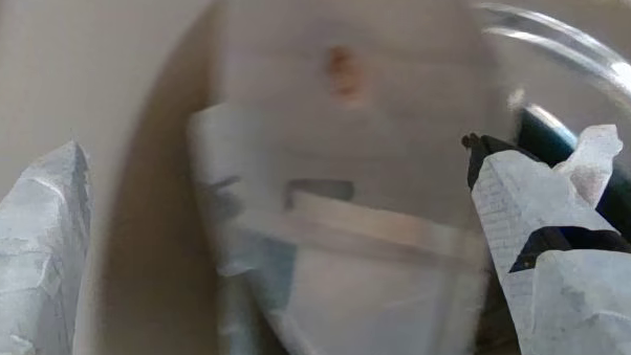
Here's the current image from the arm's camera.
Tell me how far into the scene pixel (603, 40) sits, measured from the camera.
Around 27.8 cm

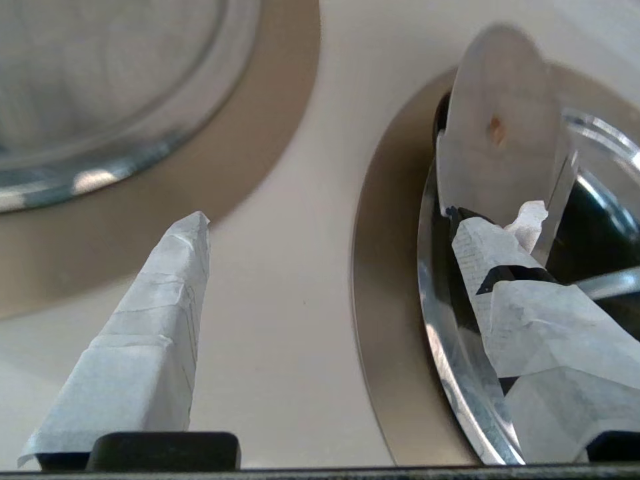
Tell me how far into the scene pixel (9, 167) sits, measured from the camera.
Around 15.0 cm

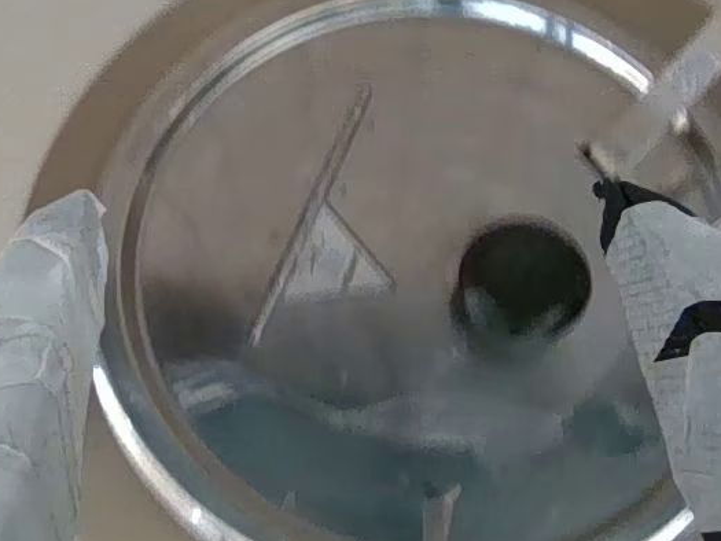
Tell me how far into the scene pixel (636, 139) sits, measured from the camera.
Around 32.7 cm

